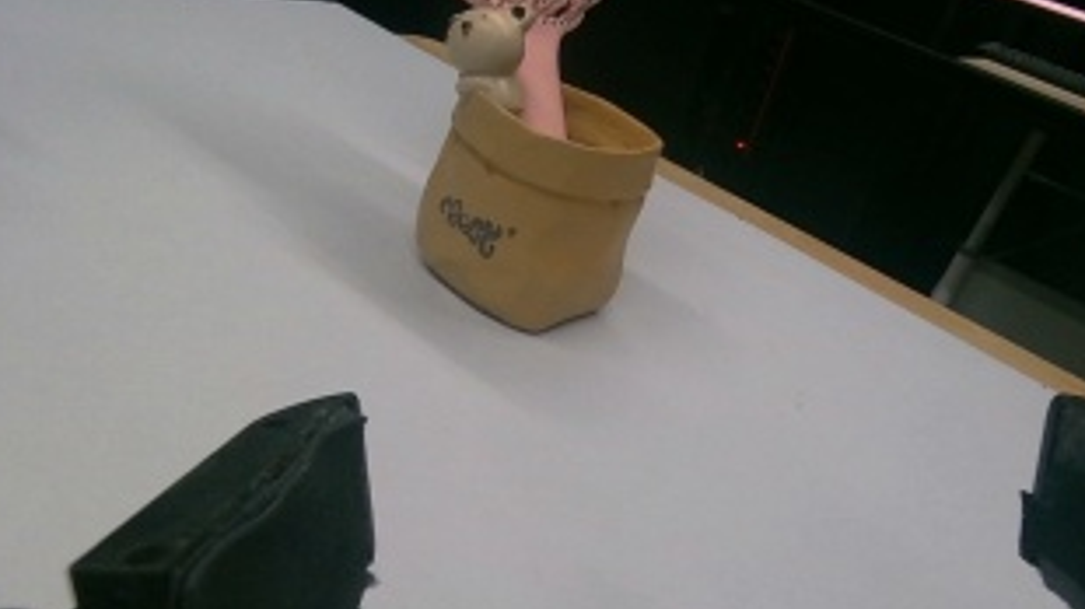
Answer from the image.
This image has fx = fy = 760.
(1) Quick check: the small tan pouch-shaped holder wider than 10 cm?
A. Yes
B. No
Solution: B.
